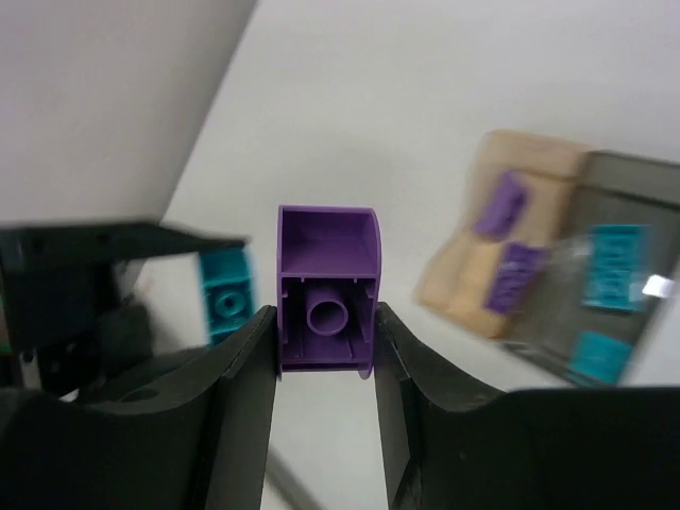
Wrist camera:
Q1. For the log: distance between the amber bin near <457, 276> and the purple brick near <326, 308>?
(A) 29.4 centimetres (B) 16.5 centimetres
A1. A

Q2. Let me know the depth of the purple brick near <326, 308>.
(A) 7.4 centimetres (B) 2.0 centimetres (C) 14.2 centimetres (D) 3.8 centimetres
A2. C

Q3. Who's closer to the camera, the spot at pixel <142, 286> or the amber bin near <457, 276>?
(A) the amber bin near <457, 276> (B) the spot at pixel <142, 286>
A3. A

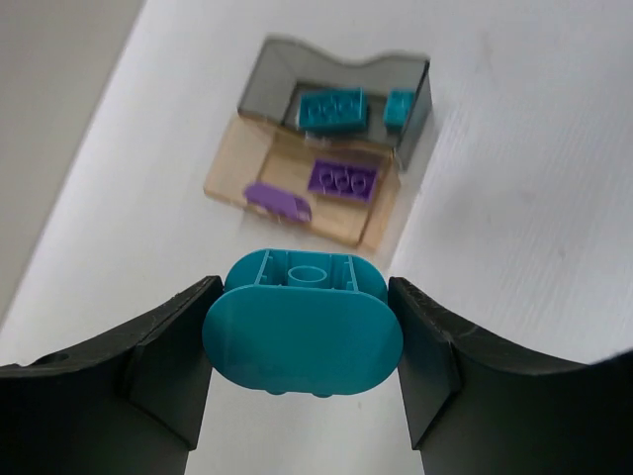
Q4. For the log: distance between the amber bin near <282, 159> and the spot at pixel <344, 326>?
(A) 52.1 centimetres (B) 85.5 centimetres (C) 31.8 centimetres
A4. C

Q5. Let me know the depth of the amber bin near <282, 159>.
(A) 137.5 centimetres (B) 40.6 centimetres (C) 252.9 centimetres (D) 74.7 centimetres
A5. B

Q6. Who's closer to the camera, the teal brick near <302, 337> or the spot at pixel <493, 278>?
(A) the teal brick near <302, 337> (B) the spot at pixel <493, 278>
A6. A

